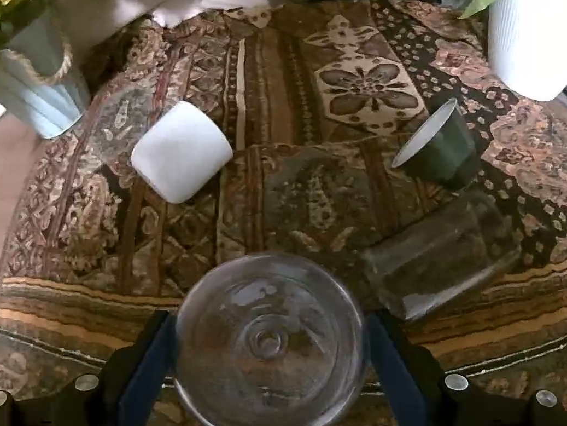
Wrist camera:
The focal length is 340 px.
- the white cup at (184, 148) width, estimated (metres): 0.071
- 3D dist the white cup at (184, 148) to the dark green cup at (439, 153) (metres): 0.189
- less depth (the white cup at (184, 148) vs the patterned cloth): white cup
